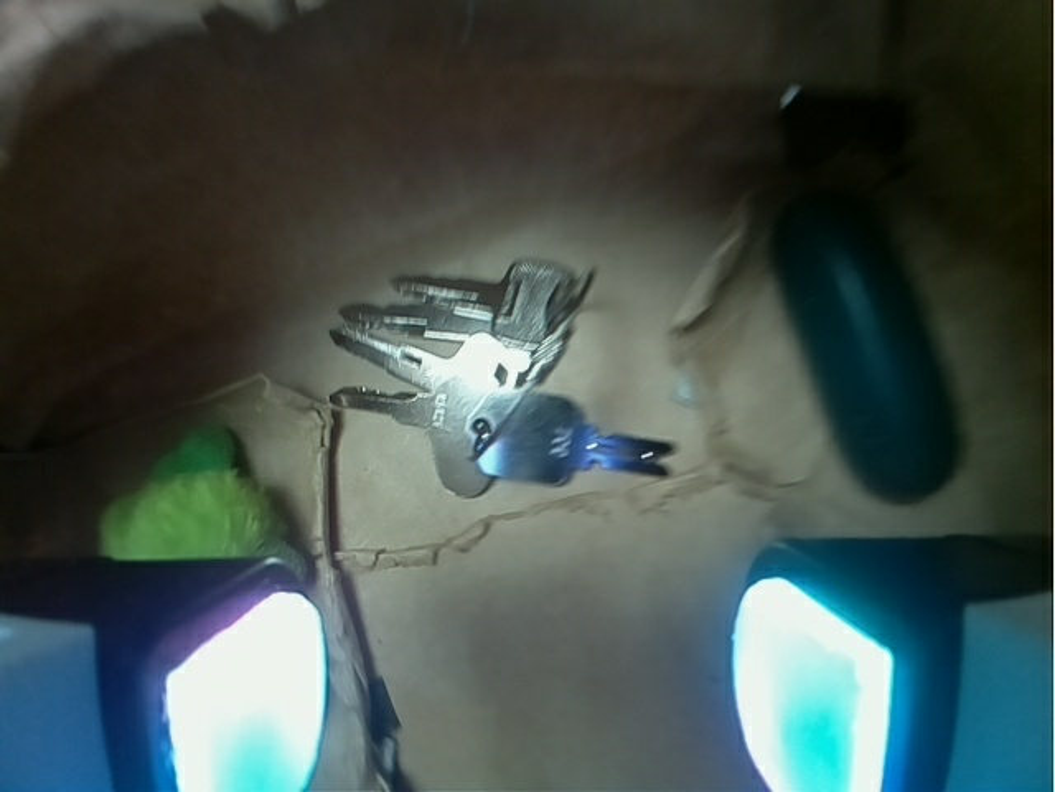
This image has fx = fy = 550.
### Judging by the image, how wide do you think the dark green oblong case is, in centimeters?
~2.5 centimetres

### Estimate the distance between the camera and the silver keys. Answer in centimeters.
~14.8 centimetres

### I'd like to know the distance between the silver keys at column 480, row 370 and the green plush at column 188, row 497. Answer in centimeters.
~7.8 centimetres

